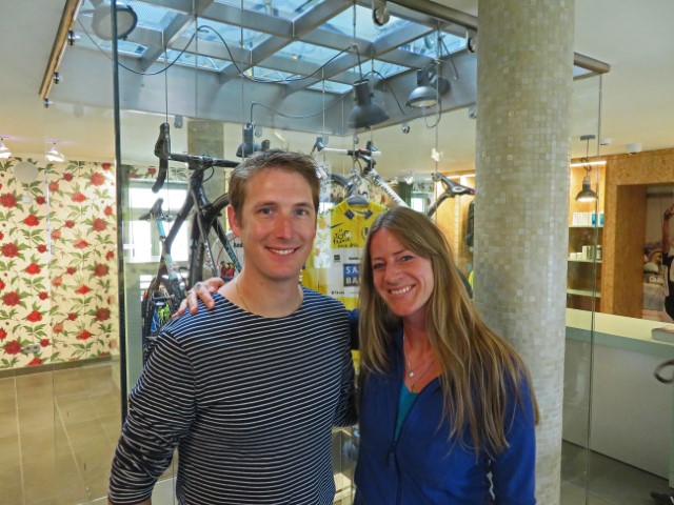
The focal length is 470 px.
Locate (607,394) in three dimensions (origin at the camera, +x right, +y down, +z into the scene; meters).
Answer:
(1.98, 1.04, 3.43)

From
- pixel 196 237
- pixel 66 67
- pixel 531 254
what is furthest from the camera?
pixel 66 67

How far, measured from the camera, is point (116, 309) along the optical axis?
154cm

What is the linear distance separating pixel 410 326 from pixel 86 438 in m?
2.59

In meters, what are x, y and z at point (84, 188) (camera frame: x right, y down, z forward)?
(-1.43, -0.36, 2.64)

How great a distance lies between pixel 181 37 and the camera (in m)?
1.79

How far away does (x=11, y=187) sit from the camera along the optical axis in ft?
17.7

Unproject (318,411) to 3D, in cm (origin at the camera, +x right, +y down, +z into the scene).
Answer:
(-4, 38, 110)

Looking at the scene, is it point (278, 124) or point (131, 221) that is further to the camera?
point (278, 124)

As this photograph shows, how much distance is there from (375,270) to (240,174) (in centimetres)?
41

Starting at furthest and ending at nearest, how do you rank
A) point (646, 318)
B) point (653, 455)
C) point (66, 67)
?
1. point (646, 318)
2. point (653, 455)
3. point (66, 67)

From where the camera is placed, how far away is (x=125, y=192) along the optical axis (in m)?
1.50

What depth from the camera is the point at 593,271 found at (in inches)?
89.9

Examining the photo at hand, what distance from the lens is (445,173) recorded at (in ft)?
8.10

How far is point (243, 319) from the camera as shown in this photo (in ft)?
3.42

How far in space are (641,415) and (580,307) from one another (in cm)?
170

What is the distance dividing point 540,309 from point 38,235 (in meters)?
5.90

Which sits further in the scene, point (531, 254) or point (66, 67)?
point (66, 67)

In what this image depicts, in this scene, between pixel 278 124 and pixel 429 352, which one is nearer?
pixel 429 352

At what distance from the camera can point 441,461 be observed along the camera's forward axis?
3.31 ft

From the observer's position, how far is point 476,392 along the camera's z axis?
1014mm

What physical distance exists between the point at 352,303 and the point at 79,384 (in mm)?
1984

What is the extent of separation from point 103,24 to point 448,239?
1.25m
